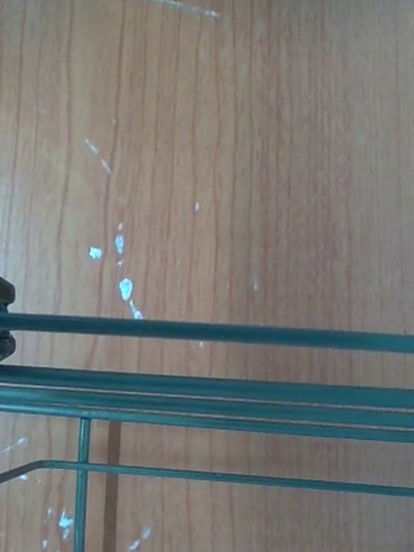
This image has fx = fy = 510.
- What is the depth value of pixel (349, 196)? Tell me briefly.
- 180 mm.
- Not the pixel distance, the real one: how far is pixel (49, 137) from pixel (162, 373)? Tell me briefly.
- About 93 mm apart.
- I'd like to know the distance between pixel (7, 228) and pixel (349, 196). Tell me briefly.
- It comes to 120 mm.
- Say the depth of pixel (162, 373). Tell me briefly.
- The camera is 171 mm from pixel (162, 373).
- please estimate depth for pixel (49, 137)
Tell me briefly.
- Somewhere near 183 mm.
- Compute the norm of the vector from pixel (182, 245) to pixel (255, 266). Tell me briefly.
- Estimated: 26 mm.
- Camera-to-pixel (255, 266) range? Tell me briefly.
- 177 mm from the camera.
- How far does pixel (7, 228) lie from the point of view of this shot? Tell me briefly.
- Its depth is about 178 mm.
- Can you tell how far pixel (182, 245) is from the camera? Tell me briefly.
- I'd say 177 mm.
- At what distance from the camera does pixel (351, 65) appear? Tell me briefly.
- I'd estimate 187 mm.
